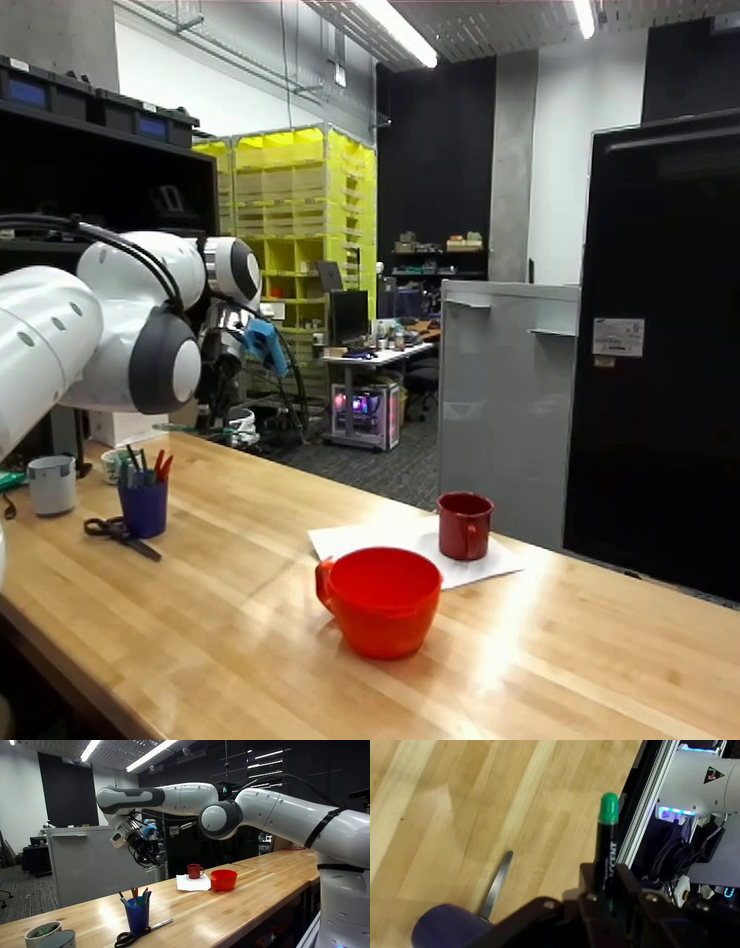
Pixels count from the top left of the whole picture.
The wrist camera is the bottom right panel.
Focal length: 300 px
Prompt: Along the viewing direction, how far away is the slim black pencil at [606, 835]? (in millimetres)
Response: Approximately 146 mm

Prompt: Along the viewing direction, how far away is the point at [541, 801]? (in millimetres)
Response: Approximately 380 mm

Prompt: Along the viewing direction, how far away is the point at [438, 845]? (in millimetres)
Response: Approximately 296 mm

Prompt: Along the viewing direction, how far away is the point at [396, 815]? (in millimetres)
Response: Approximately 262 mm

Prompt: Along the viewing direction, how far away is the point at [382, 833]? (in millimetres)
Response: Approximately 257 mm

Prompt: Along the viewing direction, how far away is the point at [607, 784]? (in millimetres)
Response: Approximately 470 mm

